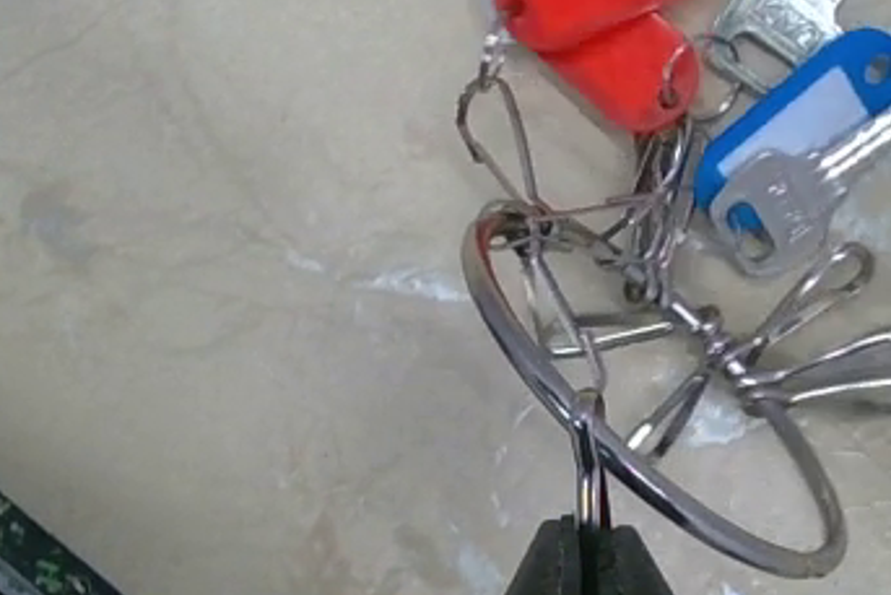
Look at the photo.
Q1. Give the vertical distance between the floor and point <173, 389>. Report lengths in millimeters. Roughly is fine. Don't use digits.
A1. Zero millimetres.

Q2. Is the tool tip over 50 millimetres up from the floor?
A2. Yes.

